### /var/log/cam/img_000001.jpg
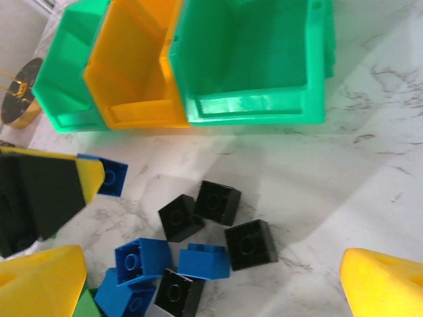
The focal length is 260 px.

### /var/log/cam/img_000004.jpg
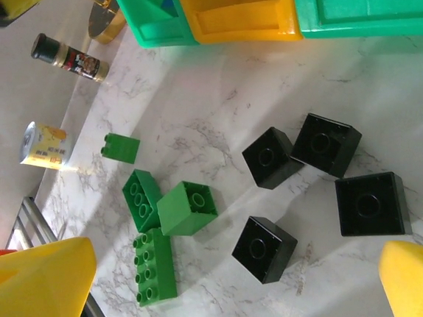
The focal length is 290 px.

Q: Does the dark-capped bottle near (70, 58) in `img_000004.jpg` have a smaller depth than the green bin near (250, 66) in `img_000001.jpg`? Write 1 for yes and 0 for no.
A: 0
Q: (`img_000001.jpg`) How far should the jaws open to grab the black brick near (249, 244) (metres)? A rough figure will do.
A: 0.03 m
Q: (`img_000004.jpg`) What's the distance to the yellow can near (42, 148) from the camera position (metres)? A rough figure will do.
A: 0.48 m
